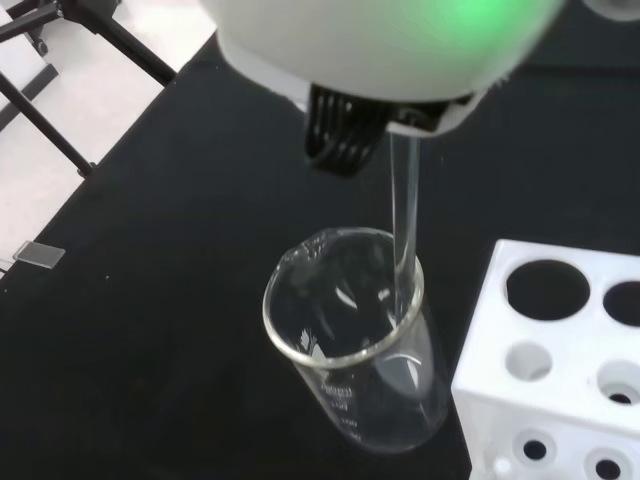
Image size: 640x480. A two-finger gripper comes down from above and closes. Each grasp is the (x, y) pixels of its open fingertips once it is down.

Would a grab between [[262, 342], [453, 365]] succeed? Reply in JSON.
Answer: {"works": true}

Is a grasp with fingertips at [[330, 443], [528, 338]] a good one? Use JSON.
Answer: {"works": false, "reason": "slips"}

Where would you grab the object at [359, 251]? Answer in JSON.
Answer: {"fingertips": [[263, 368], [451, 284]]}

